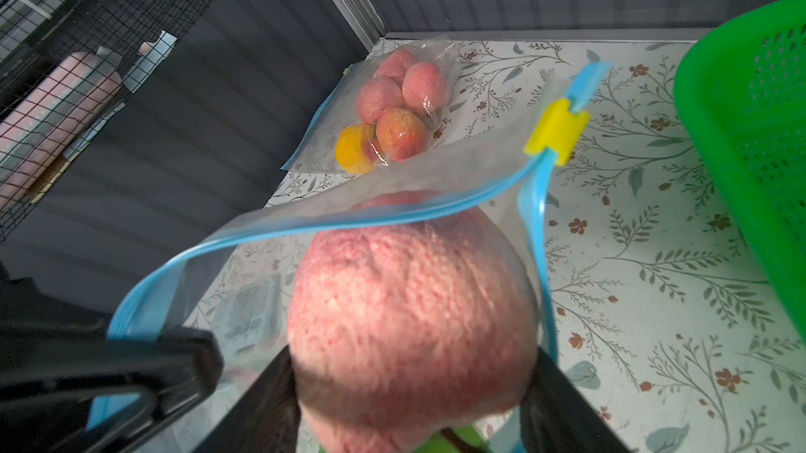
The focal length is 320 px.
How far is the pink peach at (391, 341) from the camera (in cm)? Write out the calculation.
True size ≈ 6.4 cm
Endpoints: (293, 359), (538, 316)
Size in the image = sqrt((538 - 293)^2 + (359 - 316)^2) = 249 px
Distance from the camera = focal length * true size / size in the image = 320 * 6.4 / 249 = 8.2 cm
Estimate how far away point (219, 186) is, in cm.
59.3
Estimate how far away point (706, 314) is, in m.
0.247
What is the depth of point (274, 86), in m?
0.623
